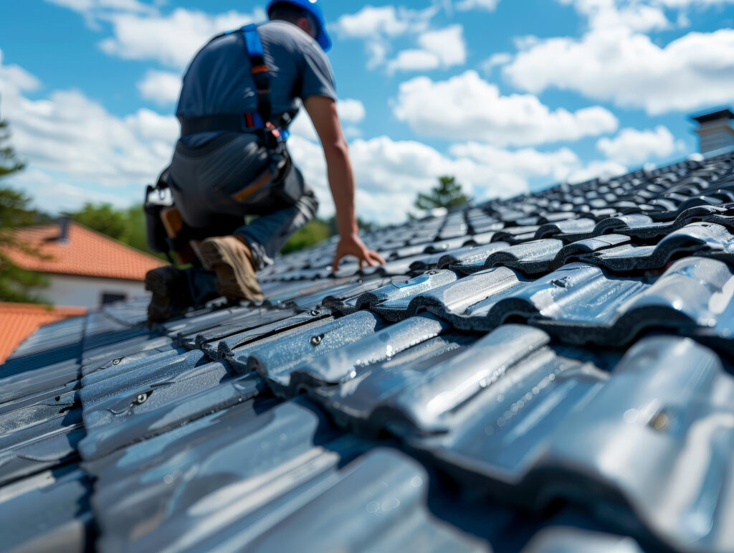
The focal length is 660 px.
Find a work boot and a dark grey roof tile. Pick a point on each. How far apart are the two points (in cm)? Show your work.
Work boot: at (231, 267), depth ≈ 188.6 cm
Dark grey roof tile: at (464, 389), depth ≈ 88.0 cm
Offset across the image ≈ 54.9 cm
Depth offset = 188.6 − 88.0 = 100.6 cm
Straight-line distance = √(offset across the image² + depth offset²) = √(54.9² + 100.6²) = 114.6 cm
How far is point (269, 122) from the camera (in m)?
1.90
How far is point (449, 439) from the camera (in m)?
0.82
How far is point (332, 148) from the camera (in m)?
1.84
